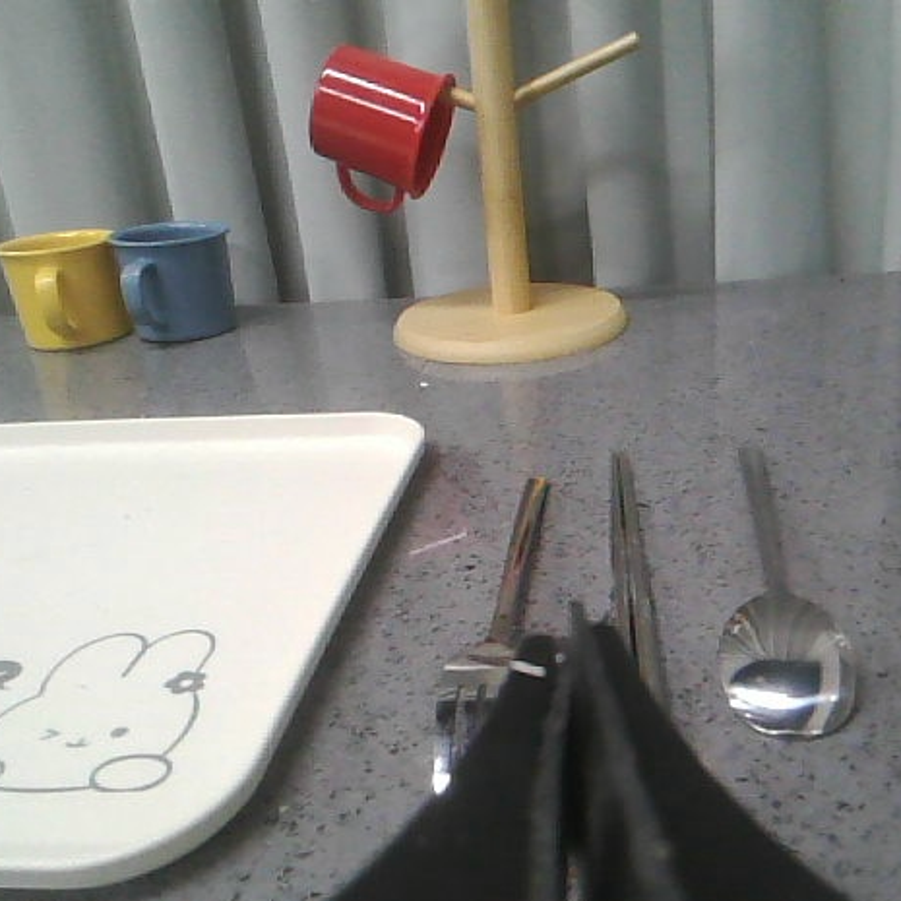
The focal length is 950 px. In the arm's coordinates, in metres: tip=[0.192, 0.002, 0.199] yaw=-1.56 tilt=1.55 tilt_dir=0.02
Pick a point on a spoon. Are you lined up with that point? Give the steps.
Spoon: pixel (779, 640)
Spot straight below the gripper: below the image
Error right in the image ≈ 0.051 m
Error up in the image ≈ 0.144 m
Image right, in the arm's axes = (cos(yaw), sin(yaw)) = (cos(-1.56), sin(-1.56)) = (0.011, -1.000)
Image up, in the arm's axes = (-sin(yaw), cos(yaw)) = (1.000, 0.011)
Move = error right × image right + error up × image up = 0.051 × (0.011, -1.000) + 0.144 × (1.000, 0.011) = (0.145, -0.049) m
Target = tip + move = (0.192, 0.002) + (0.145, -0.049) = (0.337, -0.047) m
Distance to move = √(0.145² + (-0.049)²) = 0.153 m
Lined up (within 0.02 m)? 0.153 ≥ 0.02, so no
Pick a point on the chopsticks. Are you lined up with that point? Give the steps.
Chopsticks: pixel (626, 543)
Spot straight below the gripper: below the image
Error right in the image ≈ 0.010 m
Error up in the image ≈ 0.211 m
Image right, in the arm's axes = (cos(yaw), sin(yaw)) = (cos(-1.56), sin(-1.56)) = (0.011, -1.000)
Image up, in the arm's axes = (-sin(yaw), cos(yaw)) = (1.000, 0.011)
Move = error right × image right + error up × image up = 0.010 × (0.011, -1.000) + 0.211 × (1.000, 0.011) = (0.211, -0.008) m
Target = tip + move = (0.192, 0.002) + (0.211, -0.008) = (0.403, -0.006) m
Distance to move = √(0.211² + (-0.008)²) = 0.211 m
Lined up (within 0.02 m)? 0.211 ≥ 0.02, so no
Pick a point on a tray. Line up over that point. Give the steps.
Tray: pixel (155, 524)
Spot straight below the gripper: below the image
Error right in the image ≈ -0.175 m
Error up in the image ≈ 0.245 m
Image right, in the arm's axes = (cos(yaw), sin(yaw)) = (cos(-1.56), sin(-1.56)) = (0.011, -1.000)
Image up, in the arm's axes = (-sin(yaw), cos(yaw)) = (1.000, 0.011)
Move = error right × image right + error up × image up = -0.175 × (0.011, -1.000) + 0.245 × (1.000, 0.011) = (0.243, 0.178) m
Target = tip + move = (0.192, 0.002) + (0.243, 0.178) = (0.435, 0.180) m
Distance to move = √(0.243² + 0.178²) = 0.301 m
Lined up to begin with (within 0.02 m)? 0.301 ≥ 0.02, so no
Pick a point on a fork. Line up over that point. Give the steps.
Fork: pixel (495, 630)
Spot straight below the gripper: below the image
Error right in the image ≈ -0.034 m
Error up in the image ≈ 0.159 m
Image right, in the arm's axes = (cos(yaw), sin(yaw)) = (cos(-1.56), sin(-1.56)) = (0.011, -1.000)
Image up, in the arm's axes = (-sin(yaw), cos(yaw)) = (1.000, 0.011)
Move = error right × image right + error up × image up = -0.034 × (0.011, -1.000) + 0.159 × (1.000, 0.011) = (0.159, 0.036) m
Target = tip + move = (0.192, 0.002) + (0.159, 0.036) = (0.351, 0.038) m
Distance to move = √(0.159² + 0.036²) = 0.163 m
Lined up to begin with (within 0.02 m)? 0.163 ≥ 0.02, so no
